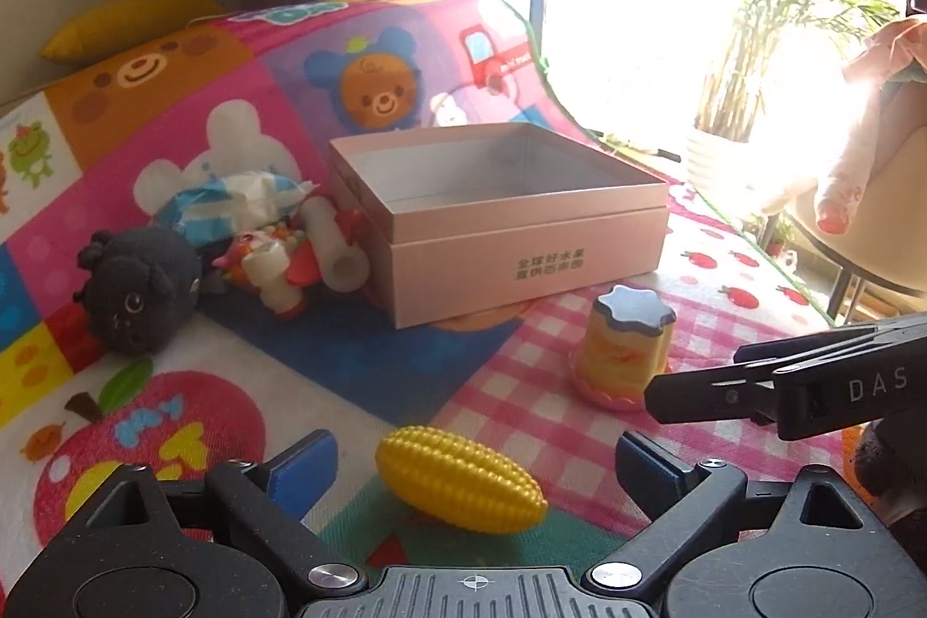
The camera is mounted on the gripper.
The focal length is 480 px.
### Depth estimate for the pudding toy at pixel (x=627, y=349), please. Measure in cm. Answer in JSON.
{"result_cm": 20.9}

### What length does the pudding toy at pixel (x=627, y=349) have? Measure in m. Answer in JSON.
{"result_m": 0.060}

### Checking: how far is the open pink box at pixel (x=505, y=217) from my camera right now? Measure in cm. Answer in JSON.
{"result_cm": 25.7}

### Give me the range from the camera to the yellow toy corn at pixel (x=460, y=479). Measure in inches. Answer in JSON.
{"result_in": 5.7}

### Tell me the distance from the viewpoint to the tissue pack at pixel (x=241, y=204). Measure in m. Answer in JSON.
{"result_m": 0.291}

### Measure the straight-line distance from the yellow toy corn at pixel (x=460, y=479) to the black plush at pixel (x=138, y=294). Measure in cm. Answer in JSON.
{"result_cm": 19.3}

